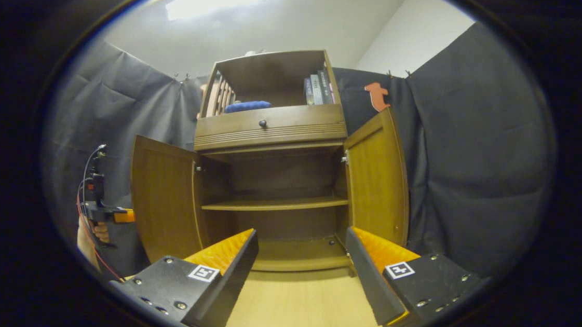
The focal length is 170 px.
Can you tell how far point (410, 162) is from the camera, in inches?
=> 35.0
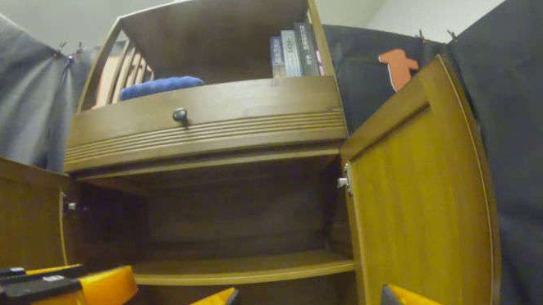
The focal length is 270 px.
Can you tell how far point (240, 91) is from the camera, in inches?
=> 18.1
